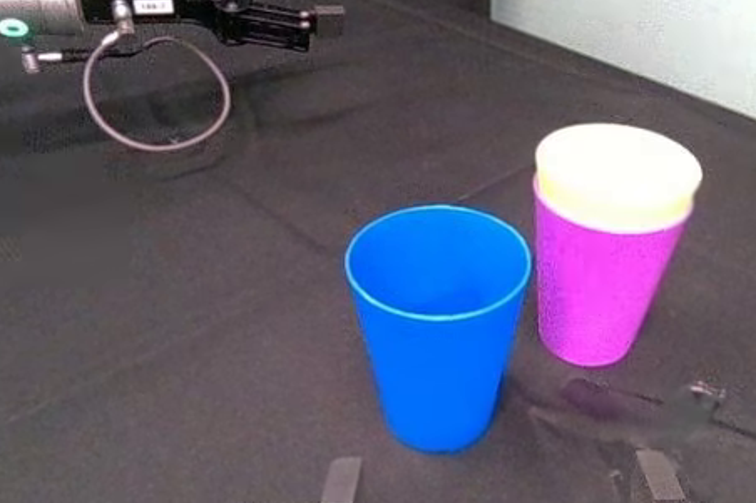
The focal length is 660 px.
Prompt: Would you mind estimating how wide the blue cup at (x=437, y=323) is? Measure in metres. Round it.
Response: The blue cup at (x=437, y=323) is approximately 0.06 metres in width.

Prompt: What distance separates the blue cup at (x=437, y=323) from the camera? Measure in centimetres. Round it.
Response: The z-distance from the camera to the blue cup at (x=437, y=323) is 20 centimetres.

